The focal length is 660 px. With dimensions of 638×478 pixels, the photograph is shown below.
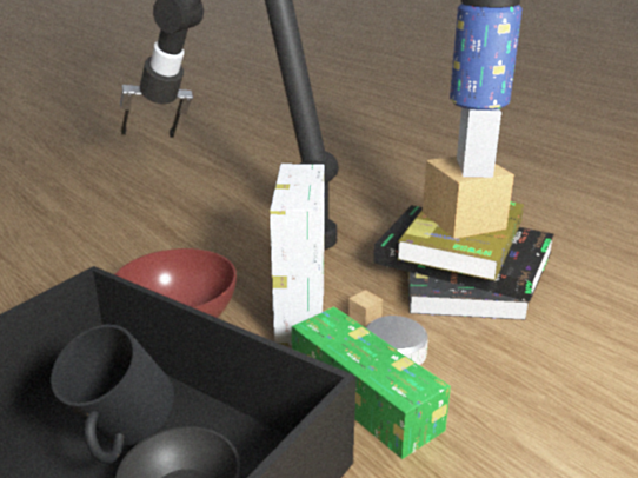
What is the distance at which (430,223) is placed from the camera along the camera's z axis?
1.04 metres

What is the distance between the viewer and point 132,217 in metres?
1.27

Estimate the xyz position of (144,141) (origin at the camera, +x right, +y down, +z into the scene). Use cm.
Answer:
(-43.8, -24.3, 165.8)

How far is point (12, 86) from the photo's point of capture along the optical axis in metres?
2.13

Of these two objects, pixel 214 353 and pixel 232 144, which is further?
pixel 232 144

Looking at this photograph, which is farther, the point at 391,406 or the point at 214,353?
the point at 214,353

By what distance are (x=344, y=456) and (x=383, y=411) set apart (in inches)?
2.63

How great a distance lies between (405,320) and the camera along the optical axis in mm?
908

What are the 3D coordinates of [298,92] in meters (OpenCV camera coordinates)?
(-0.033, -0.233, 1.051)

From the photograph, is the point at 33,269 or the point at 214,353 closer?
the point at 214,353

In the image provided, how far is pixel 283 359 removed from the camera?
28.12 inches

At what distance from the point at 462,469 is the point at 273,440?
209 millimetres

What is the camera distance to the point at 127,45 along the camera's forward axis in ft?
8.90

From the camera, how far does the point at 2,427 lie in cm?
77.1

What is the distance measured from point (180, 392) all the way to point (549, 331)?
51.5cm

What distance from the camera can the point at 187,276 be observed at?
1.02 m

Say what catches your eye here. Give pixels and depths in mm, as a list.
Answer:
- bowl (179, 470): 711 mm
- box (297, 246): 842 mm

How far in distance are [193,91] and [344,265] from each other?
3.869ft
